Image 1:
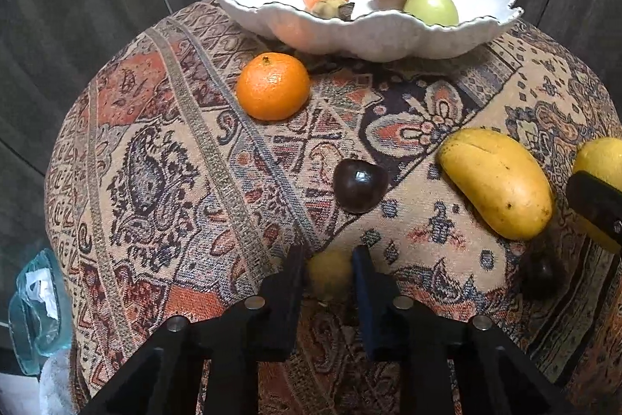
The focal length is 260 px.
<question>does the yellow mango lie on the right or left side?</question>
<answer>right</answer>
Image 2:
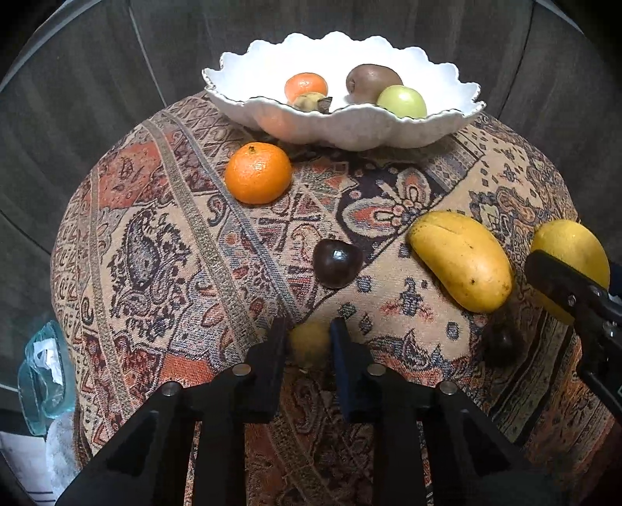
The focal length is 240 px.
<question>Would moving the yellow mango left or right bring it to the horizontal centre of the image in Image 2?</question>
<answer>left</answer>
